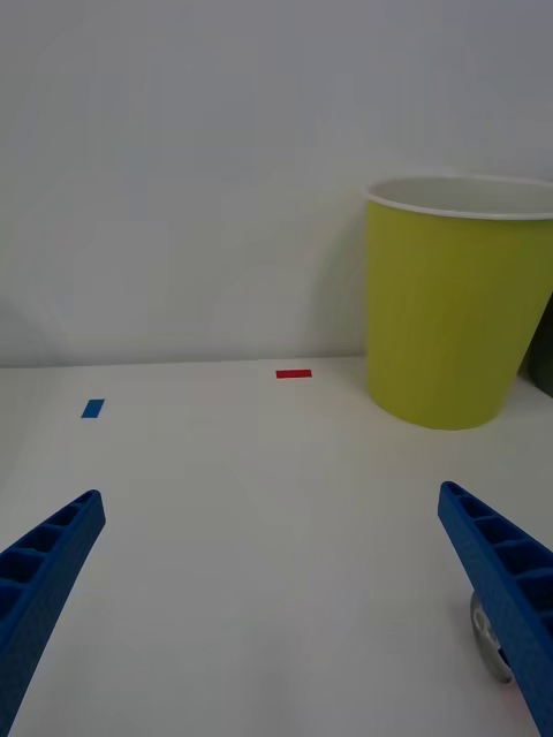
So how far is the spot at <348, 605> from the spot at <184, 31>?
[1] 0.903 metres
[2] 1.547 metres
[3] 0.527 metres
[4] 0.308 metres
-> [3]
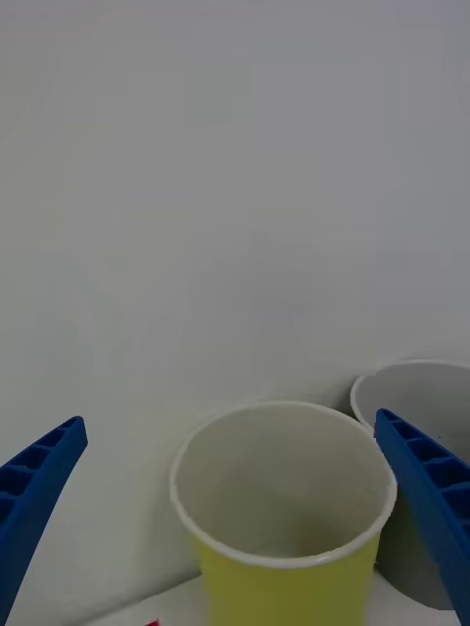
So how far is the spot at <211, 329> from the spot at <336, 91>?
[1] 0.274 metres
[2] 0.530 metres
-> [1]
